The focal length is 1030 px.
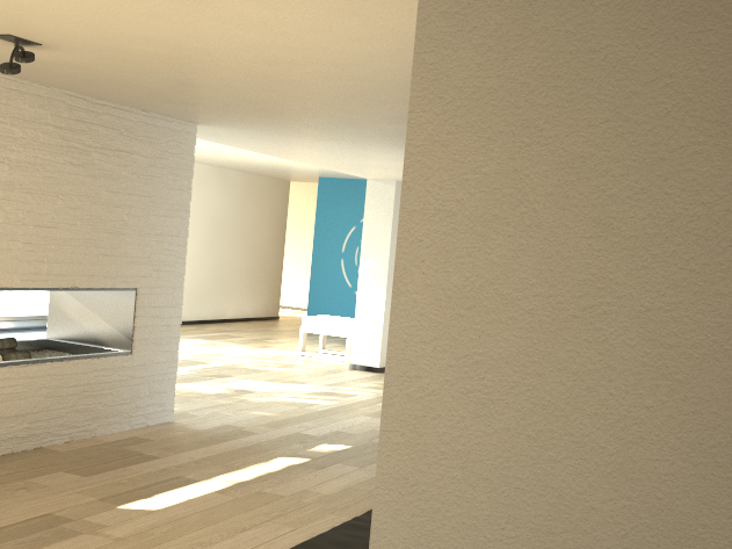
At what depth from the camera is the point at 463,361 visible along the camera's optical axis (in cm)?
213

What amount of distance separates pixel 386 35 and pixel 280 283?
12886 mm

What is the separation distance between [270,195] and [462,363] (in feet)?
45.0

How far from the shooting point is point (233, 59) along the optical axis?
4.12 metres

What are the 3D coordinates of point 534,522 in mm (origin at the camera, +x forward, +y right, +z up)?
(2064, 332, -492)

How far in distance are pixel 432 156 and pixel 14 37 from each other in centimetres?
245

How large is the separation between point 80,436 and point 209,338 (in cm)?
653

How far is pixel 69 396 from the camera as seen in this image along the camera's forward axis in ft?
18.8

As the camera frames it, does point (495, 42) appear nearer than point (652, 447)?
No

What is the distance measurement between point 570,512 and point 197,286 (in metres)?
12.3

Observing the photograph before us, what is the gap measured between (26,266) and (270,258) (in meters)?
10.6

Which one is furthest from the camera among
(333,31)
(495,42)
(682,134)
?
(333,31)

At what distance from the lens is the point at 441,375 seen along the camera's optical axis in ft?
7.04

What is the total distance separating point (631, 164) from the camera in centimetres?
200

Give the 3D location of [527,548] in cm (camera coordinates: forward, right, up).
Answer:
(207, 32, -54)

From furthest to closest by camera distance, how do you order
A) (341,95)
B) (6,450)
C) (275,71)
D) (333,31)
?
(6,450) > (341,95) > (275,71) > (333,31)

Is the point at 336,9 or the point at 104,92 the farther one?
the point at 104,92

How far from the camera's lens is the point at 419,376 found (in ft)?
7.10

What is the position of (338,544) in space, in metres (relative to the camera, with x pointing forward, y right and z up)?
(4.25, -0.12, -1.12)

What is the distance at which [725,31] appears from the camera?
1.94m

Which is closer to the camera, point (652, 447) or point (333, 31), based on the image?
point (652, 447)

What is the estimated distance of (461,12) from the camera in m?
2.14

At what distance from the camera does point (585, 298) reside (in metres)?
2.03
